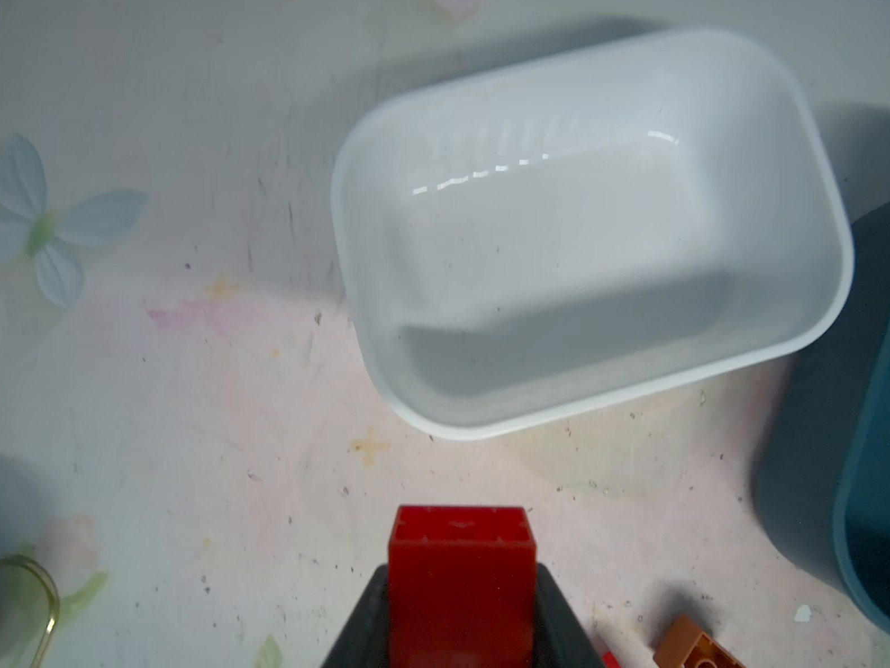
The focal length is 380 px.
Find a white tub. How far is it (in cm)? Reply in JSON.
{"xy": [546, 239], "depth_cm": 24.9}
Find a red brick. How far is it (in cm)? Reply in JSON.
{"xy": [462, 548], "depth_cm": 7.8}
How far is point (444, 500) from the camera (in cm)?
23.6
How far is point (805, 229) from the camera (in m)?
0.199
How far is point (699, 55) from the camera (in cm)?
20.8
